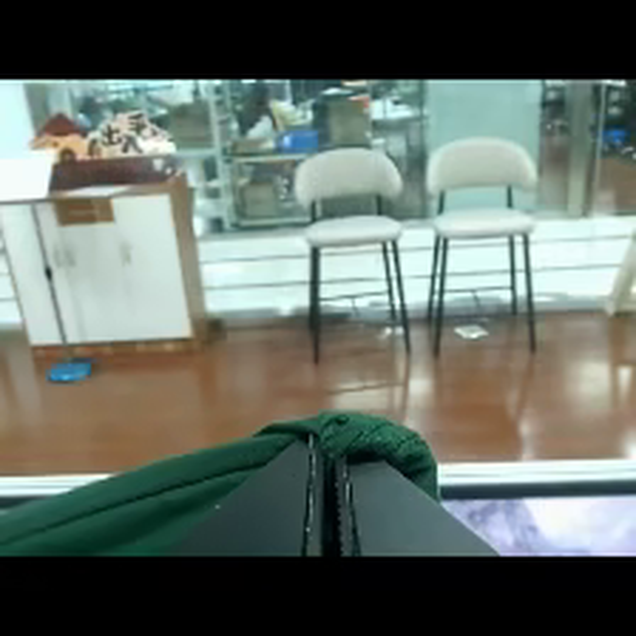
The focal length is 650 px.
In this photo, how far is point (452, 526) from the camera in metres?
0.110

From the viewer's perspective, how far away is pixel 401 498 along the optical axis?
0.121m

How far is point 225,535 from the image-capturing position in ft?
0.345

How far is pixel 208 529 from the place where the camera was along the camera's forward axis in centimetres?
10.7

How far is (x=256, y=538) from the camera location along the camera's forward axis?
10.4 centimetres

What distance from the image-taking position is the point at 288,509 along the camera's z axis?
0.117m

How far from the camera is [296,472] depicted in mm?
136

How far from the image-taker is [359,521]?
0.378ft
